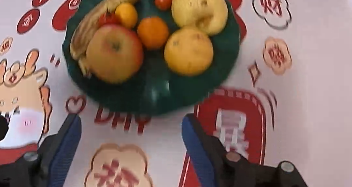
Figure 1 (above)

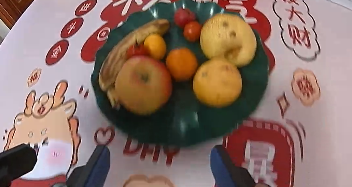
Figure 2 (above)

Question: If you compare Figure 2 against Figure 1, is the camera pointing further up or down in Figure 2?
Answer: up

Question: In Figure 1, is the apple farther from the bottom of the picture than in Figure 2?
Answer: yes

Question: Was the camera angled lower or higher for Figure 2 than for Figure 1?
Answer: higher

